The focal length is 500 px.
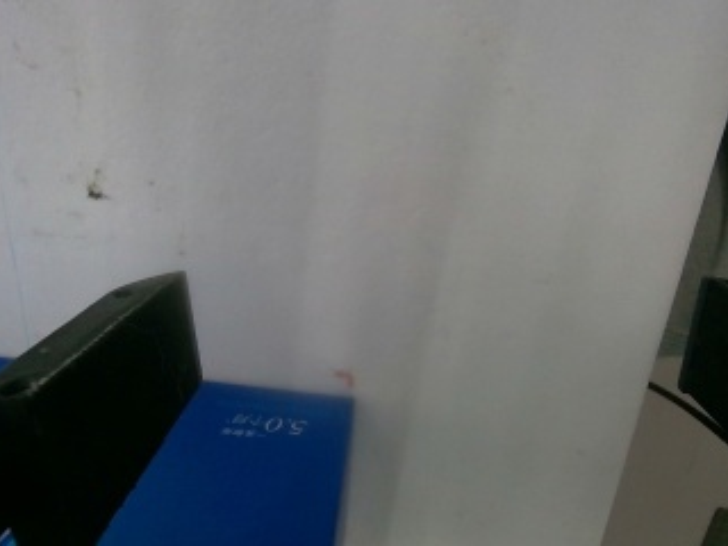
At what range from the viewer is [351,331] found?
23.0cm

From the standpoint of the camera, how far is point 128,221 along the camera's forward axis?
0.219 metres

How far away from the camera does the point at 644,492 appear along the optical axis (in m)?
0.987

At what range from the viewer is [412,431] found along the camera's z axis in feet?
0.807

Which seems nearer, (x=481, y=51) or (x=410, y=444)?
(x=481, y=51)

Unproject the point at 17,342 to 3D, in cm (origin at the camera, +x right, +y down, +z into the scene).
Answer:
(-16.5, 3.3, 24.2)

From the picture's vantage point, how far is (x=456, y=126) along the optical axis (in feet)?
0.647

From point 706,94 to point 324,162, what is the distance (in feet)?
0.507

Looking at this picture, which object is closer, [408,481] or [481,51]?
[481,51]

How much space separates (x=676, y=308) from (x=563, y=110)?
0.606 ft

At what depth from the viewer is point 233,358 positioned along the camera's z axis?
0.238 meters

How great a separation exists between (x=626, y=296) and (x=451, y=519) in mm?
149

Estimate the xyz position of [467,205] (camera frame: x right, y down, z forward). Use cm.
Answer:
(4.4, -2.8, 20.7)

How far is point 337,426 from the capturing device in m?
0.217

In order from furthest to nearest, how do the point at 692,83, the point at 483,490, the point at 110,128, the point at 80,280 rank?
the point at 483,490 > the point at 80,280 > the point at 110,128 > the point at 692,83

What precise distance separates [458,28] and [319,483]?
0.588 ft

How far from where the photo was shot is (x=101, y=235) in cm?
22.2

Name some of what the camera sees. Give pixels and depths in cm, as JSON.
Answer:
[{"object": "sheet", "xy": [544, 262], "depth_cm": 21.3}]
